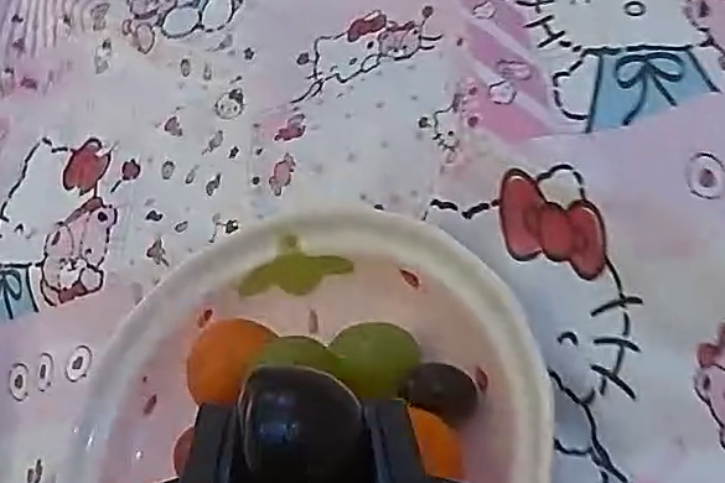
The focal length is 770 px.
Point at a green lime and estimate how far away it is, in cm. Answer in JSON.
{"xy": [378, 354], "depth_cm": 25.9}
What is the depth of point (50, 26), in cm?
51.4
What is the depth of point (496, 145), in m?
0.275
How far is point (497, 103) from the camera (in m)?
0.288
